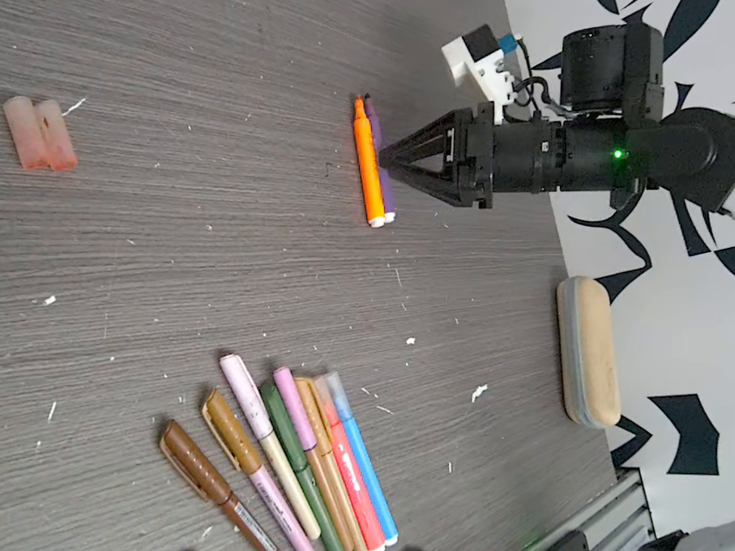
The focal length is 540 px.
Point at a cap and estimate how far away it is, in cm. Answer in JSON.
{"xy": [218, 415], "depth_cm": 34.9}
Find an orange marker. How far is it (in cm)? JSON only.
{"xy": [364, 125], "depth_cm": 51.8}
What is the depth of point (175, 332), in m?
0.355
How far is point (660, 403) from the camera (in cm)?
74.1
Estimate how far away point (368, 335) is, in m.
0.474
